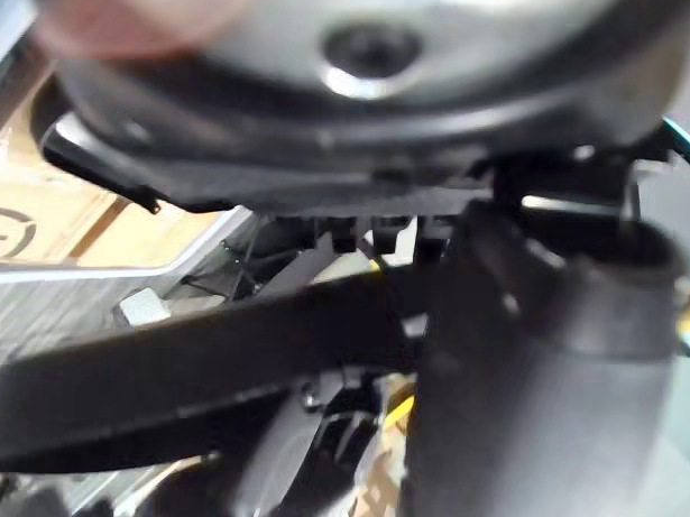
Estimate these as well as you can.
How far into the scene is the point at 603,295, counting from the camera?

Close to 3.6 centimeters.

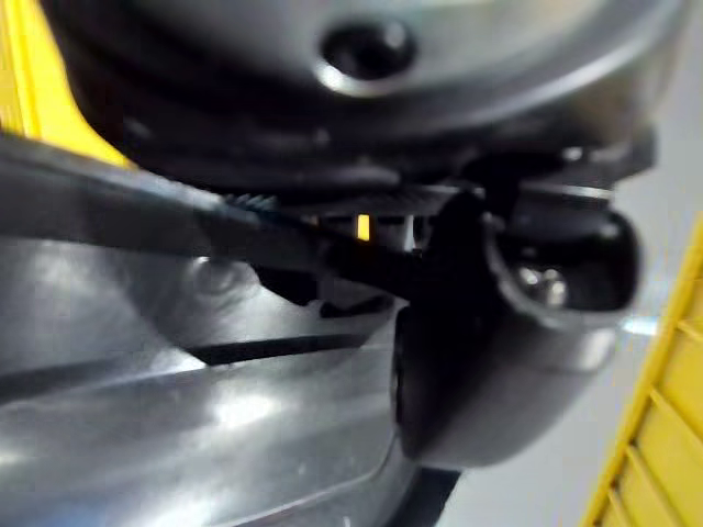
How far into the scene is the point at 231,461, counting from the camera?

Close to 13.6 centimeters.

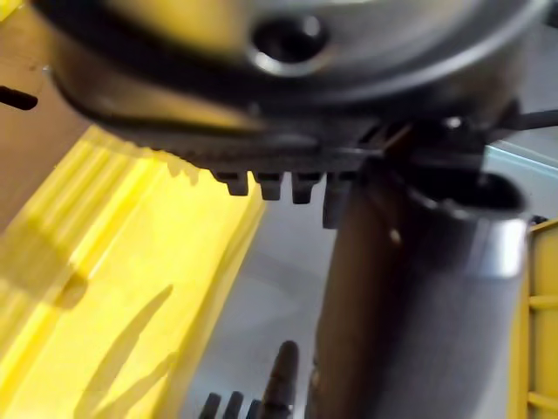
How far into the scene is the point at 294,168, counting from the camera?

Close to 7.5 centimeters.

